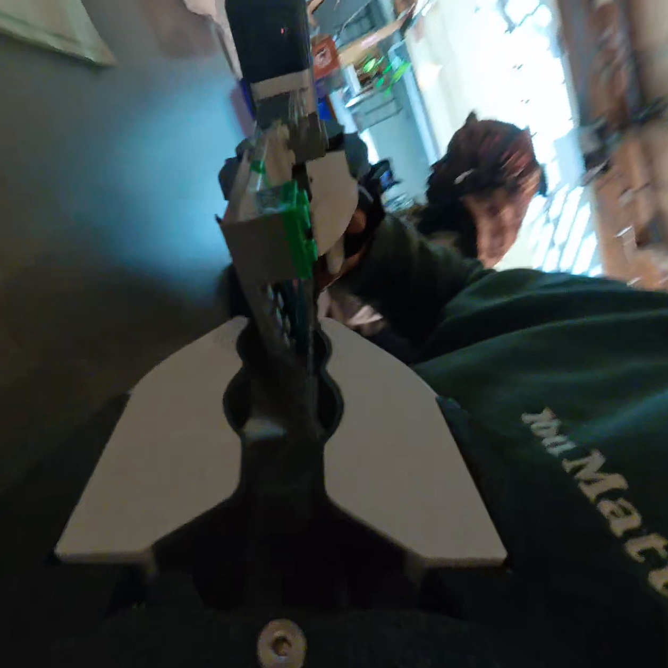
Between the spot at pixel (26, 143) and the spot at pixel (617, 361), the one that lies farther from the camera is the spot at pixel (617, 361).
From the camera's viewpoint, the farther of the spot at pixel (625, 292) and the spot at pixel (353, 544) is the spot at pixel (625, 292).
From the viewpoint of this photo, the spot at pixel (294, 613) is 17.0 centimeters away.
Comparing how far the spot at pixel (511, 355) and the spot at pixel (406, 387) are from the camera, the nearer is the spot at pixel (406, 387).
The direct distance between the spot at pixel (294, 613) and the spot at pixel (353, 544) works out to 13.1 centimeters.
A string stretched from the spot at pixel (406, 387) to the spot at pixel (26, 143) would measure 19.3 centimeters.
